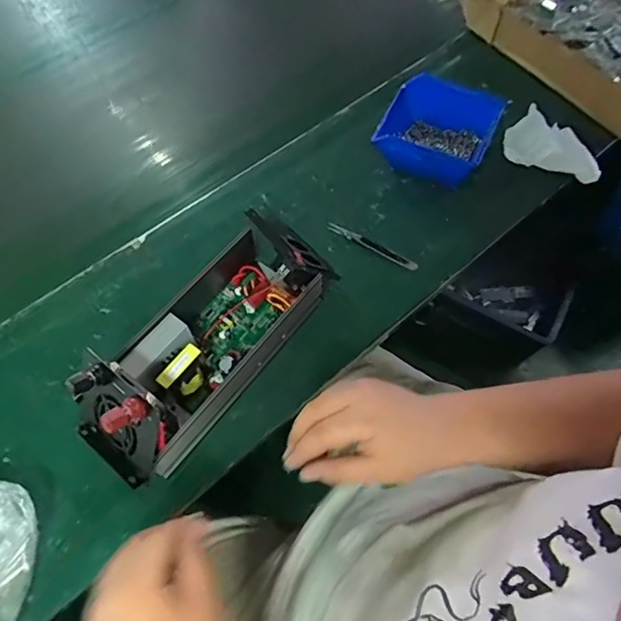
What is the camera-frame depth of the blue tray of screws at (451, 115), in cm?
61.7
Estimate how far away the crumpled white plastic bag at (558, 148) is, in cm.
64.5
